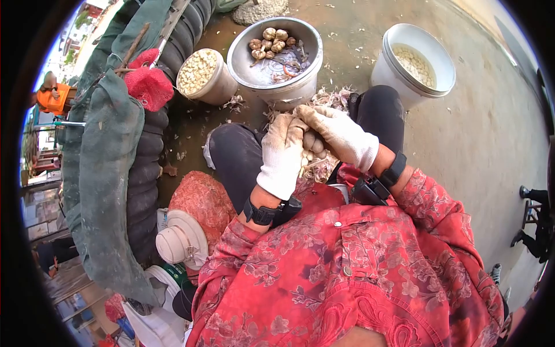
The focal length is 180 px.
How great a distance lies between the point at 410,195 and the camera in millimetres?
233

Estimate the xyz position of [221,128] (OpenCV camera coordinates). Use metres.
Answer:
(-0.172, -0.118, 0.404)

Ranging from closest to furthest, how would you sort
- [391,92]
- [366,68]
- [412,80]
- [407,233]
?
[407,233], [391,92], [412,80], [366,68]

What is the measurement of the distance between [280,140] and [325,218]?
13.2 centimetres

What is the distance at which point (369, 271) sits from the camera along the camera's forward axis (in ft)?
0.53

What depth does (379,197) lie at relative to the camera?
0.25 meters

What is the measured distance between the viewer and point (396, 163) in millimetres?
235

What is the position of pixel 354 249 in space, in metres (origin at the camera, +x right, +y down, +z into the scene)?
(0.073, 0.084, 0.185)

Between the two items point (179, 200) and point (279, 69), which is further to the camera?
point (179, 200)

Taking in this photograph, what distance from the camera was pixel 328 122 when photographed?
25.1 cm

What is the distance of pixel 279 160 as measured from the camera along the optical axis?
25.3 centimetres

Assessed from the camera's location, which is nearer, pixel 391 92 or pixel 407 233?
pixel 407 233

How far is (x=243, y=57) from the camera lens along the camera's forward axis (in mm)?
534

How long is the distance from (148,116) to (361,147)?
796 mm

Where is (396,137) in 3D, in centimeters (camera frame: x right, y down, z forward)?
(23.6, -8.8, 34.6)

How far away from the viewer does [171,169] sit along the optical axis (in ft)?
3.07

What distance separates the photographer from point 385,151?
244 mm

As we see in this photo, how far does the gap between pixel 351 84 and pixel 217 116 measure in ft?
2.48

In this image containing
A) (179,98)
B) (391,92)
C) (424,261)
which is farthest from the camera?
(179,98)

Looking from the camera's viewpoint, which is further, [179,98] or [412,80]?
[179,98]

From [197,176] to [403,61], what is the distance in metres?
1.15

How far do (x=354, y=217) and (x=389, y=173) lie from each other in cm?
8.4

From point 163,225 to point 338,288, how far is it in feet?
4.05
